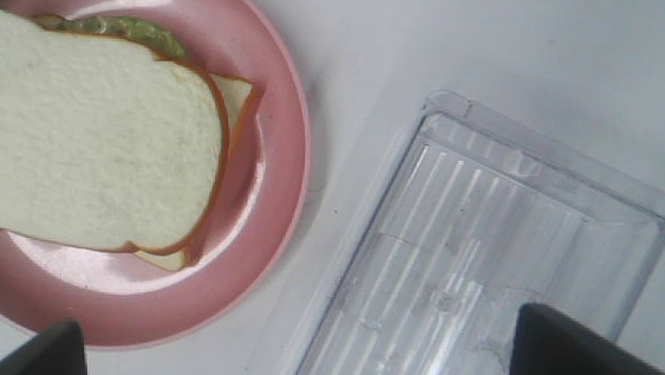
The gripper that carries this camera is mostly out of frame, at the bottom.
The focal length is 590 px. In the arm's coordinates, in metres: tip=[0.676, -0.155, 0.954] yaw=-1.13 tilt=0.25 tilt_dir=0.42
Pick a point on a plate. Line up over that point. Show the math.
Plate: pixel (267, 237)
Where the gripper would land: (280, 221)
Error right in the image ≈ -0.007 m
Error up in the image ≈ -0.009 m
Image right, in the arm's axes = (cos(yaw), sin(yaw)) = (cos(-1.13), sin(-1.13)) = (0.427, -0.904)
Image up, in the arm's axes = (-sin(yaw), cos(yaw)) = (0.904, 0.427)
Move = error right × image right + error up × image up = -0.007 × (0.427, -0.904) + (-0.009) × (0.904, 0.427) = (-0.011, 0.002) m
Goal = tip + move = (0.676, -0.155) + (-0.011, 0.002) = (0.665, -0.153) m
Distance to move = √((-0.011)² + 0.002²) = 0.011 m
Lined up already (within 0.02 m)? 0.011 < 0.02, so yes
